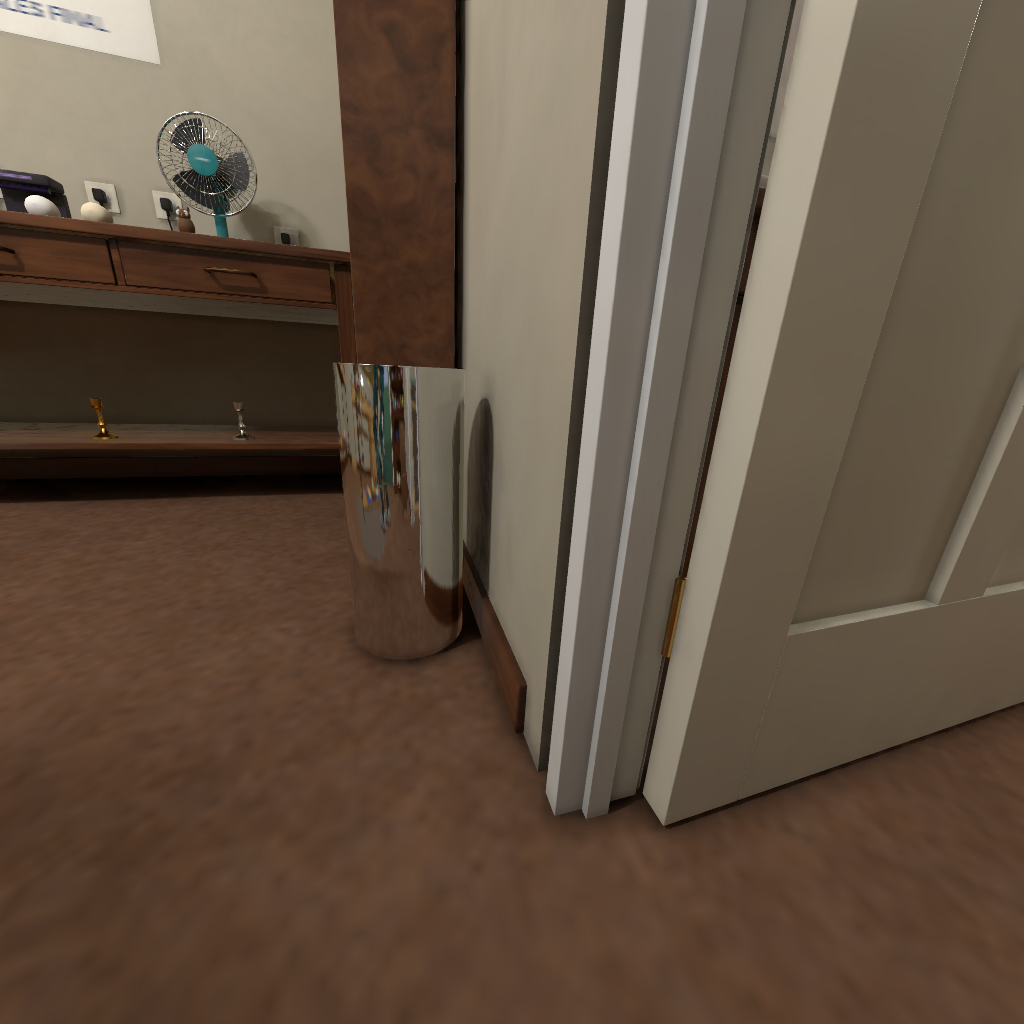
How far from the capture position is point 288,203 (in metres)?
1.55

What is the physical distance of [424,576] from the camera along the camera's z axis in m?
0.67

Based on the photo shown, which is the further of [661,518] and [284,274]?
[284,274]

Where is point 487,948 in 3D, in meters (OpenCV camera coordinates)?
(-0.021, 0.382, 0.360)

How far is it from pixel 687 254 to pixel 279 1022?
64.8 centimetres

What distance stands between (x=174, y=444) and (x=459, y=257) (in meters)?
1.08

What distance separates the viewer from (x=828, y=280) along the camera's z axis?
0.29m

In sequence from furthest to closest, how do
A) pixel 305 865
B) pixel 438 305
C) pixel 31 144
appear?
pixel 31 144 > pixel 438 305 > pixel 305 865

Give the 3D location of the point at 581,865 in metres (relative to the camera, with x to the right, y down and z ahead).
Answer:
(0.072, 0.365, 0.425)

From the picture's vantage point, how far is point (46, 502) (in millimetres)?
1361

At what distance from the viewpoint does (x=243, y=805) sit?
0.47m

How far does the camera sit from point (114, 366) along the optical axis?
1.56 metres

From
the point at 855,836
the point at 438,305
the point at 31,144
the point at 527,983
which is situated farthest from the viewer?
the point at 31,144

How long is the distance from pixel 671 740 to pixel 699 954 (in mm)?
165

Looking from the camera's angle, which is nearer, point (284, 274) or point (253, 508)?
point (284, 274)

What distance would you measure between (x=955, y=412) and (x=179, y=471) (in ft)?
7.40

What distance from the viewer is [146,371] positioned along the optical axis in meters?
1.59

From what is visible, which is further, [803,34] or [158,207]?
[158,207]

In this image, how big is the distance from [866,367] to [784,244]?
0.416 feet

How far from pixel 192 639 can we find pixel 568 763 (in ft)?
2.29

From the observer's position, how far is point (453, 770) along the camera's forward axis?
519 mm

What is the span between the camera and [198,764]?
510mm

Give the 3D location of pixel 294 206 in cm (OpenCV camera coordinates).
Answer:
(-82.4, -115.7, 155.8)
